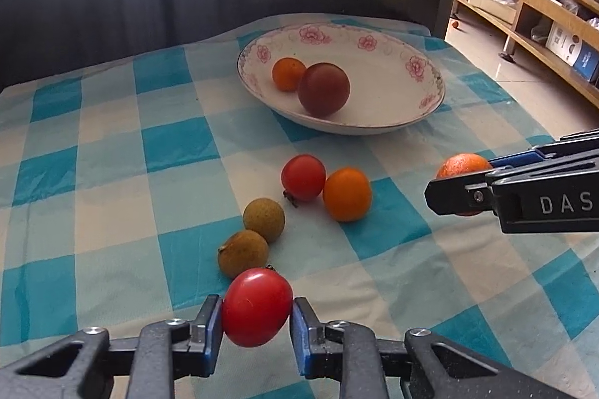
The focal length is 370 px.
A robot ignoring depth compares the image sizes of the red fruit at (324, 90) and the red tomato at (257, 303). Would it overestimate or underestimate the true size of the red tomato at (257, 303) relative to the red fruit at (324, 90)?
Overestimate.
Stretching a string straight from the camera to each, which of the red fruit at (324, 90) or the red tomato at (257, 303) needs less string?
The red tomato.
